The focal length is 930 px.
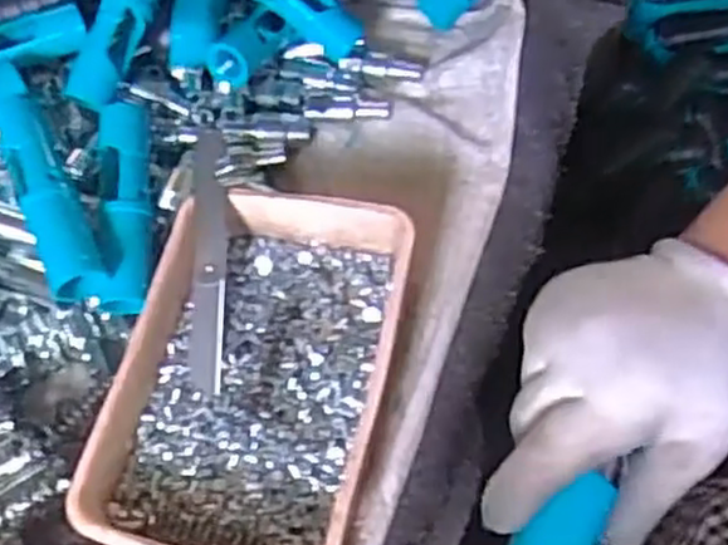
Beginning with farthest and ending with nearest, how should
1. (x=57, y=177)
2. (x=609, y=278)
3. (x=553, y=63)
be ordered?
(x=553, y=63) → (x=57, y=177) → (x=609, y=278)

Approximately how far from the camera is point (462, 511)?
505 millimetres

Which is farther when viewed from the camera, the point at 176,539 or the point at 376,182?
the point at 376,182

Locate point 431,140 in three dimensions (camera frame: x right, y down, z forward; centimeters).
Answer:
(4.1, -8.1, 56.7)

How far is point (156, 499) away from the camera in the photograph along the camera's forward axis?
0.47m

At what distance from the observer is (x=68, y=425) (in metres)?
0.49

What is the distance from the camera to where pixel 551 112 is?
0.56 m

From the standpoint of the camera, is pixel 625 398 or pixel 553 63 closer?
pixel 625 398

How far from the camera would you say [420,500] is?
0.47 metres

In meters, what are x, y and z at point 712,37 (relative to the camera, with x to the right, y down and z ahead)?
(0.320, -0.217, 0.866)

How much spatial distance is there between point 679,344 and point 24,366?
0.36 meters

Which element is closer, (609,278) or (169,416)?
(609,278)

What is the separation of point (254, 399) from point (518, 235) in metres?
0.18

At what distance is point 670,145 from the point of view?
0.81 meters

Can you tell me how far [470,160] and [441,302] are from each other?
0.315 feet

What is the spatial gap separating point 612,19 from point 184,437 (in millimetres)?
368

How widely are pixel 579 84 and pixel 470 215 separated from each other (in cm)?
12.2

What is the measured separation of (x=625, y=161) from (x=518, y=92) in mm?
289

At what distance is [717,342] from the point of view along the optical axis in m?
0.35

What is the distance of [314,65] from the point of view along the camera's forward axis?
23.37 inches

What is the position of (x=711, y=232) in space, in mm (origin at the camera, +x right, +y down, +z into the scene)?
(144, -17, 393)

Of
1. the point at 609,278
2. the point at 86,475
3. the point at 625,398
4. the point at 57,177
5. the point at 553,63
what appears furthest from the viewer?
the point at 553,63

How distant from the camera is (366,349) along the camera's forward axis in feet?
1.62
